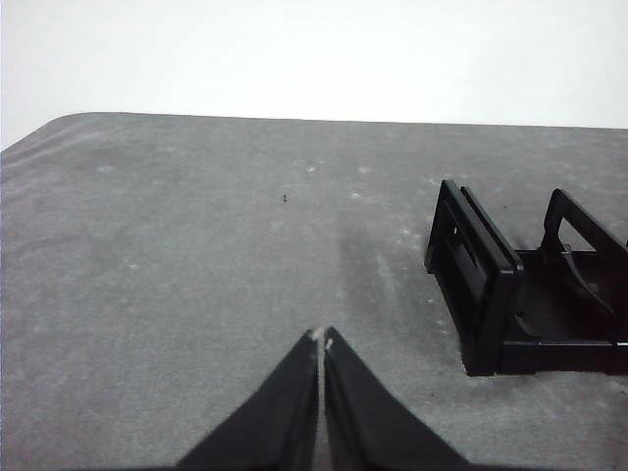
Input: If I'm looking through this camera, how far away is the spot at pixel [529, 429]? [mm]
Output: 244 mm or so.
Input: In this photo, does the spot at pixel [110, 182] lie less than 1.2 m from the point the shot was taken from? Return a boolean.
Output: true
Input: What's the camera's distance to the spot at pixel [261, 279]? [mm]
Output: 350 mm or so.
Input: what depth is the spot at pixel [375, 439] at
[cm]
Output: The depth is 7.2 cm.
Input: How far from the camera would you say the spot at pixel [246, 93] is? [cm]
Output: I'd say 68.6 cm.
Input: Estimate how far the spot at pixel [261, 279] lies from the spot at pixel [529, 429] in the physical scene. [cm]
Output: Best guess: 20.5 cm.
